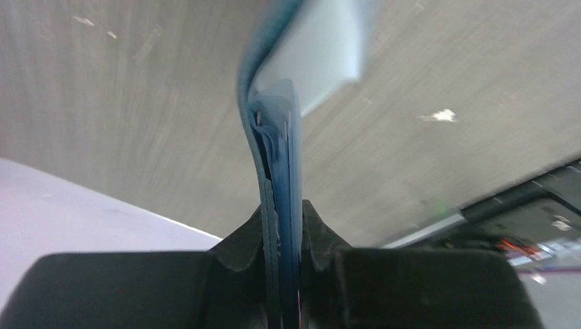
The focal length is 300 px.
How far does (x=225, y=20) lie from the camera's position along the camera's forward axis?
17.0cm

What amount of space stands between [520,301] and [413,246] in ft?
1.120

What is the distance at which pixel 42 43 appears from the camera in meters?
0.200

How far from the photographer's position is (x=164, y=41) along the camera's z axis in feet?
0.609

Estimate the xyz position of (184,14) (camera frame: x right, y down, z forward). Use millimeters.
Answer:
(-61, -88, 170)

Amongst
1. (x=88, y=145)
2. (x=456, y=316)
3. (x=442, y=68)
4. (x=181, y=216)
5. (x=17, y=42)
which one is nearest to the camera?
(x=456, y=316)

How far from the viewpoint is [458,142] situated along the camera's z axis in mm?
216

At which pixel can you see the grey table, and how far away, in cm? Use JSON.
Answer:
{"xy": [103, 103], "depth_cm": 23.7}

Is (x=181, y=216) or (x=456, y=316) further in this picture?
(x=181, y=216)

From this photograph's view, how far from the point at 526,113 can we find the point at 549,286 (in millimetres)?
321

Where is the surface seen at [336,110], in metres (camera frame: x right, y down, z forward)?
(0.033, -0.039, 0.209)

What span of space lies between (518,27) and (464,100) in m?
0.048

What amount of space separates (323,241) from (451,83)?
0.148m

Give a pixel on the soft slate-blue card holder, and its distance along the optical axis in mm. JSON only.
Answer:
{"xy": [274, 157], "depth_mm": 82}

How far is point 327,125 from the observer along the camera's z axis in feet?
0.725

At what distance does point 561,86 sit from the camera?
172 millimetres

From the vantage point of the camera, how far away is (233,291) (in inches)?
1.89

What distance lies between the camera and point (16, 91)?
0.787ft

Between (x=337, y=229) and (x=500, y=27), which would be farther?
(x=337, y=229)
